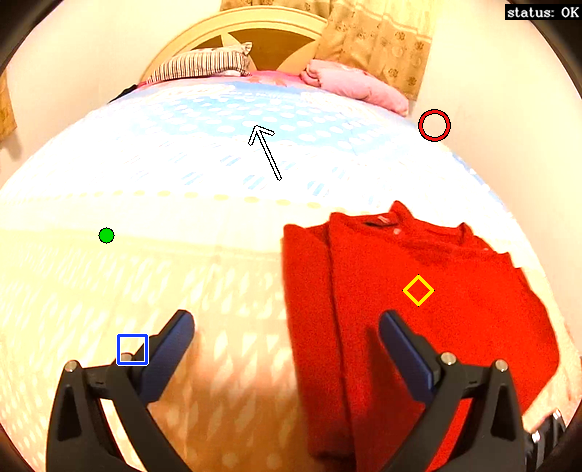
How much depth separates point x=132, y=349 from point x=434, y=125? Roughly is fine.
127 cm

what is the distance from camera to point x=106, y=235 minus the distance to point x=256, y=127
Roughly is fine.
-20 cm

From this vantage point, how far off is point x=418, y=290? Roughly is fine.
16 cm

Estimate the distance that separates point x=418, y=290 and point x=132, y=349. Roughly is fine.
22 cm

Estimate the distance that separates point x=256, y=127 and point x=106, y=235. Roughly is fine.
31 cm

